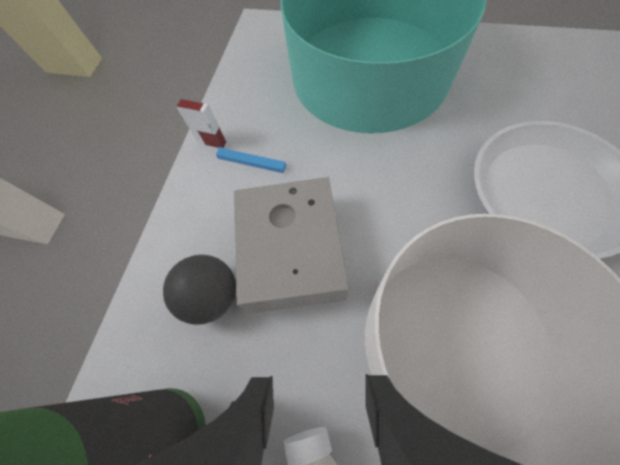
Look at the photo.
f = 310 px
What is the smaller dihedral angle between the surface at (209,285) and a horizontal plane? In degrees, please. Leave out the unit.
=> 36
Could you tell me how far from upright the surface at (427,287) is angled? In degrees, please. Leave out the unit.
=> 90
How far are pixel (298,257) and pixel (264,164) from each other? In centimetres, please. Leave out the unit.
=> 12.7
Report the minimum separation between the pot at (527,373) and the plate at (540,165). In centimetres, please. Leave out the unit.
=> 2.7
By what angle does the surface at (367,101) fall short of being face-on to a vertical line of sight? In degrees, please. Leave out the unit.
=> 89
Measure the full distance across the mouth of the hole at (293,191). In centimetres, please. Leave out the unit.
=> 0.8
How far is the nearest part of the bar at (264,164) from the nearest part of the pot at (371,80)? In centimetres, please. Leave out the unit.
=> 7.0
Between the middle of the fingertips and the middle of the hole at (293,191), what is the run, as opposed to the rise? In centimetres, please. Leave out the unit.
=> 14.8
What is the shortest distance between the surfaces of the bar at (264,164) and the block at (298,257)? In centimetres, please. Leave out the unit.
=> 3.9
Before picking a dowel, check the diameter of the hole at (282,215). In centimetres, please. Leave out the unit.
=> 2.3
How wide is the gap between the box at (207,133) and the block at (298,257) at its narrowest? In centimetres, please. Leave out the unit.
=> 8.6
